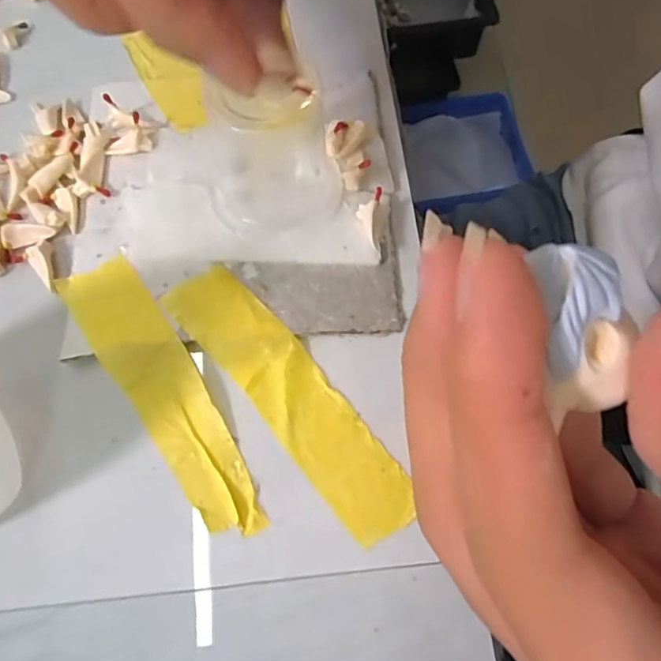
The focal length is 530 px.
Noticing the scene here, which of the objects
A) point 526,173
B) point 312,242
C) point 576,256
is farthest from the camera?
point 526,173

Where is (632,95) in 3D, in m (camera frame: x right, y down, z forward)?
(0.337, -0.261, 0.611)

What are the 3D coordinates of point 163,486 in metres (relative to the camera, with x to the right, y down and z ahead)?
(-0.041, 0.039, 0.128)

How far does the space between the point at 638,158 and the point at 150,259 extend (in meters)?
0.304

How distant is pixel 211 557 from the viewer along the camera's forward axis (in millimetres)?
121

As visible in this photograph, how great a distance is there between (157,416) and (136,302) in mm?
32

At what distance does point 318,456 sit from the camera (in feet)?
0.427

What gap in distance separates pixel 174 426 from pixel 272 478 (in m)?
0.029

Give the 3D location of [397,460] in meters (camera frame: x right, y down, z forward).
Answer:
(0.017, 0.033, 0.130)

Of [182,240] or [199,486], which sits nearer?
[199,486]

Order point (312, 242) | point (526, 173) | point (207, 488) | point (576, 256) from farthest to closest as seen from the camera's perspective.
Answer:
1. point (526, 173)
2. point (312, 242)
3. point (207, 488)
4. point (576, 256)

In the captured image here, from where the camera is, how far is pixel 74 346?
0.139 metres

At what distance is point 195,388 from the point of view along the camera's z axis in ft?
0.441

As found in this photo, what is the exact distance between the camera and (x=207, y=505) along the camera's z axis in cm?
12.6

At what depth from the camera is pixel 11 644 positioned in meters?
0.114

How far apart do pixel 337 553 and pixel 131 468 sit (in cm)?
5.5

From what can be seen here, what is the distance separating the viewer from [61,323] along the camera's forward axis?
14.3 cm

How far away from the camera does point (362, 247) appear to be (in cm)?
14.9

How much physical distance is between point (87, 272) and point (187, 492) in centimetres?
6.8

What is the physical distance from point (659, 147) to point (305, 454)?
0.801 ft

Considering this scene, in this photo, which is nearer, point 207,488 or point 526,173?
point 207,488

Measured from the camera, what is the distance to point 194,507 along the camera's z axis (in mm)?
126

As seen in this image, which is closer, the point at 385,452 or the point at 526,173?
the point at 385,452
